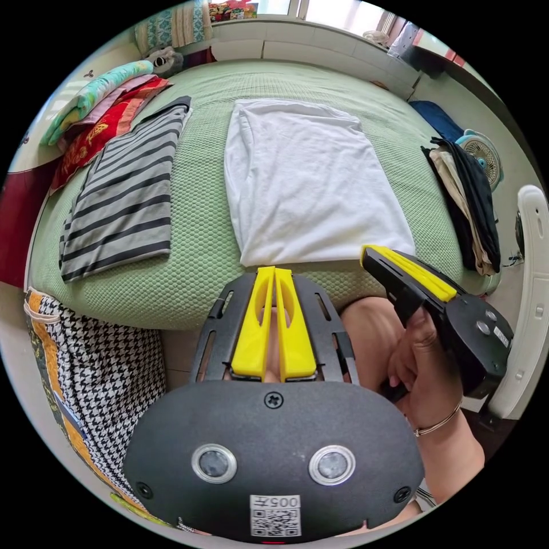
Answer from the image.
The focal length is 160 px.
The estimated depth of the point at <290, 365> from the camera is 0.063 m.
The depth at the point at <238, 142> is 0.219 m.
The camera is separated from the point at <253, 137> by 0.218 m.
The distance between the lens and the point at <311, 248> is 0.197 m.
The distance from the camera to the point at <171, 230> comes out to 0.199 m.
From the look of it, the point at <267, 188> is 0.188 m from the camera.
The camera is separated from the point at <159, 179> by 0.176 m.
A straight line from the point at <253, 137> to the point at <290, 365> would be 0.327 m long.
